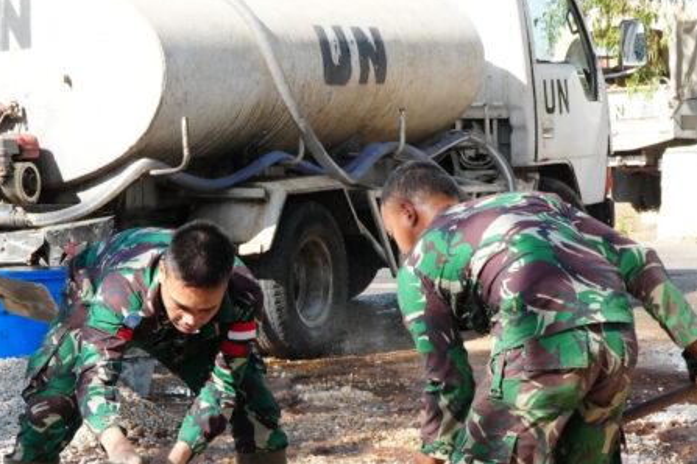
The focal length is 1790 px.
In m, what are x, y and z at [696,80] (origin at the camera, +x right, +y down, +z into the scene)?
(4.60, -2.01, 24.16)

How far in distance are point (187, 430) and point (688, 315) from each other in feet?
4.75

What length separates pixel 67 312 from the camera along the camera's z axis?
18.7ft

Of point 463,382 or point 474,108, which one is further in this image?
point 474,108

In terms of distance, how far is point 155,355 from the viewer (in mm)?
5777

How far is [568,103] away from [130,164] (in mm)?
5294

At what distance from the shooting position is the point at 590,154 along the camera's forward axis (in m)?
15.1

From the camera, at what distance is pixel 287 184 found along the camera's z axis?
11252 millimetres

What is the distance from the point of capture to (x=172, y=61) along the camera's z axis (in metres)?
10.3

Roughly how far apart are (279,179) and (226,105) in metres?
0.78

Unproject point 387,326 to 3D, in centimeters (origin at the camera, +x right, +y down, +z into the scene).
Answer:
(28, 67, 1275)

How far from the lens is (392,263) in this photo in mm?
12193

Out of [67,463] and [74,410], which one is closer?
[74,410]

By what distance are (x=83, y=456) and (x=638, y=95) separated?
16731mm

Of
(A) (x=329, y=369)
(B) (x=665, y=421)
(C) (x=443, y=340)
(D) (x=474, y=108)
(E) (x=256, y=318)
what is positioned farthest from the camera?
(D) (x=474, y=108)

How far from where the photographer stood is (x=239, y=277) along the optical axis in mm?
5508

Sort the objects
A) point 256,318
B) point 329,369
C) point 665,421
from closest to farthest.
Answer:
point 256,318
point 665,421
point 329,369

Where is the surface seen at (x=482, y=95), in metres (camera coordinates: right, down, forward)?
(1.03, -1.05, 13.96)

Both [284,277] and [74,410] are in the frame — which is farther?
[284,277]

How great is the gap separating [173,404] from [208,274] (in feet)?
15.9

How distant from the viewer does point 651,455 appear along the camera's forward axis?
27.4 ft

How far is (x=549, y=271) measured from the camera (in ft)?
15.0

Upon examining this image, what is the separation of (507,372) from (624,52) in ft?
37.7
